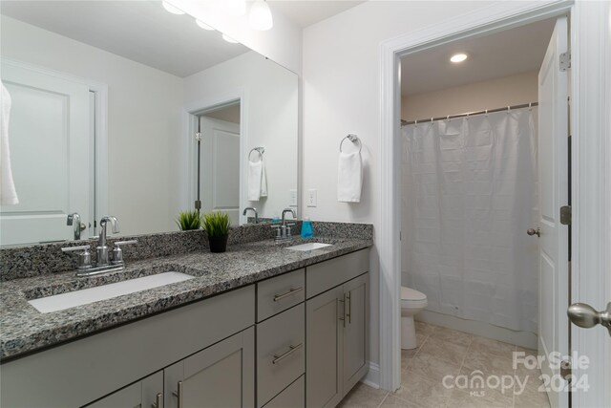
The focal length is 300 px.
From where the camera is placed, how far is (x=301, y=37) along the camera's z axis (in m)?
2.23

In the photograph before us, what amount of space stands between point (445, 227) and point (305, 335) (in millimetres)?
1942

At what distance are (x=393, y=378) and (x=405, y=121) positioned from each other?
2303 mm

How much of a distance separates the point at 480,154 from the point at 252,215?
79.3 inches

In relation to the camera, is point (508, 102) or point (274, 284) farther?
point (508, 102)

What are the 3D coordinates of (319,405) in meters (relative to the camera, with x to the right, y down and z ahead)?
(0.07, 0.95, 1.40)

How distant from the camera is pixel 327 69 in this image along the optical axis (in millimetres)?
2100

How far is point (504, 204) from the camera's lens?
245 centimetres

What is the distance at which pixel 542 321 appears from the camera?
6.08 ft

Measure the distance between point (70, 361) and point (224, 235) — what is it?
2.98 feet

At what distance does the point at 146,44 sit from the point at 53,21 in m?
0.35

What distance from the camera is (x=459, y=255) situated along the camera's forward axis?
8.72 feet

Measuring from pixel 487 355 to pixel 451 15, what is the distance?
2.28 m

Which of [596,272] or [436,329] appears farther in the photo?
[436,329]

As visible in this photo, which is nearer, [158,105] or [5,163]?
[5,163]

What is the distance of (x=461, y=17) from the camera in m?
1.58

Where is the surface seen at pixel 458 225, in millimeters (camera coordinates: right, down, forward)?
(1374, 188, 2666)

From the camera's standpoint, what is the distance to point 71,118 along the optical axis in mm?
1117

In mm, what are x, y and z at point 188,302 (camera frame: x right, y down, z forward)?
(-340, 286, 866)

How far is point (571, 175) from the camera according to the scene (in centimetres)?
135

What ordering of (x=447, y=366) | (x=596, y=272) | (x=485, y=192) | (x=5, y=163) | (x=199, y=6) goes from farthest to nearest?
(x=485, y=192)
(x=447, y=366)
(x=199, y=6)
(x=596, y=272)
(x=5, y=163)

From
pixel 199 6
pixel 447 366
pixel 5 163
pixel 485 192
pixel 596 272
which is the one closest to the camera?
pixel 5 163

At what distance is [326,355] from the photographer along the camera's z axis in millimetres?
1455
